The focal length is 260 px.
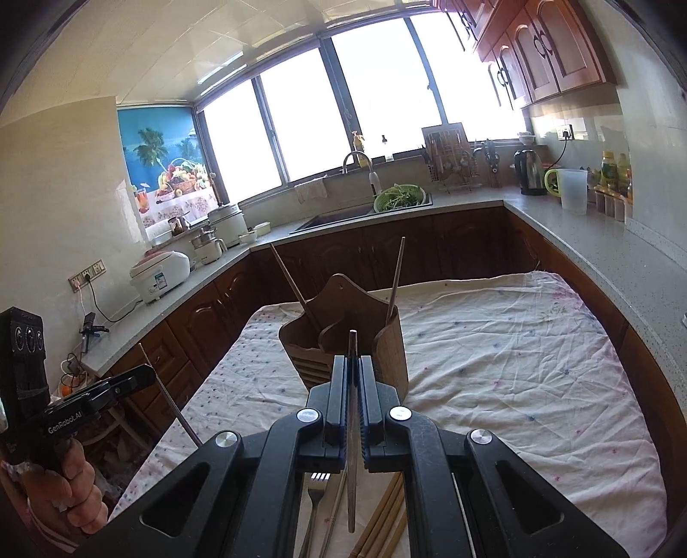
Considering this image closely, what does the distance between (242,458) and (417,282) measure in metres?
1.358

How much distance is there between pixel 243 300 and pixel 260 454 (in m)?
1.497

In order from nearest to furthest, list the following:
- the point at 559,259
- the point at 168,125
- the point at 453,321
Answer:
the point at 453,321 < the point at 559,259 < the point at 168,125

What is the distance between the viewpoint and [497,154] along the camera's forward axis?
1198mm

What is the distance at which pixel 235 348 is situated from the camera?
1.996ft

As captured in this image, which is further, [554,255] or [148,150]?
[148,150]

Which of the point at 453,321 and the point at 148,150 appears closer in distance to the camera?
the point at 453,321

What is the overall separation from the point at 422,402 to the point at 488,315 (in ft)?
0.758

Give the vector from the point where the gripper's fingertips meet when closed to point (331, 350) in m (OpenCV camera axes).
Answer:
(-0.022, 0.031, 0.185)

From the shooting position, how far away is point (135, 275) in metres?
1.018

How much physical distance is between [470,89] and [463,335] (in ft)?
6.138

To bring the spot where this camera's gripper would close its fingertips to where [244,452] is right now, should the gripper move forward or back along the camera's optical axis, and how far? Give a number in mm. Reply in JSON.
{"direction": "back", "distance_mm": 64}

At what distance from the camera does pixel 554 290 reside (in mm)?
426

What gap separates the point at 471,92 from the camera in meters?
1.307

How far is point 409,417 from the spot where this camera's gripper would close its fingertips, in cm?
5.6

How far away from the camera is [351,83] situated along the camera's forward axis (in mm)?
1505

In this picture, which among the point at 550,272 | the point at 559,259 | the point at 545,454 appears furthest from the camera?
the point at 550,272

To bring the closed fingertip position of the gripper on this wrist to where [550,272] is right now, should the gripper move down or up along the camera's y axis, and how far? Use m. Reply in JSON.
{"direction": "up", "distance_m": 0.104}

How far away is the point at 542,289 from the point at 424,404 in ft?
1.176

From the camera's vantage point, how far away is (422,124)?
1.533m

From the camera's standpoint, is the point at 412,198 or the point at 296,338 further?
the point at 412,198

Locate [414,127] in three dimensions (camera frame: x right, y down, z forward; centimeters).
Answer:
(46.4, -118.4, 156.0)

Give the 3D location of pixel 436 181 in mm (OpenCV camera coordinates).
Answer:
(516, -672, 1408)

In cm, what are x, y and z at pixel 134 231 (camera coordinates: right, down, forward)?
(-136.7, -40.5, 123.9)

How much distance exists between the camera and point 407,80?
1.396m

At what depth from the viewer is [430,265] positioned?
4.254 ft

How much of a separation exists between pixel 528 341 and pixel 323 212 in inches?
67.39
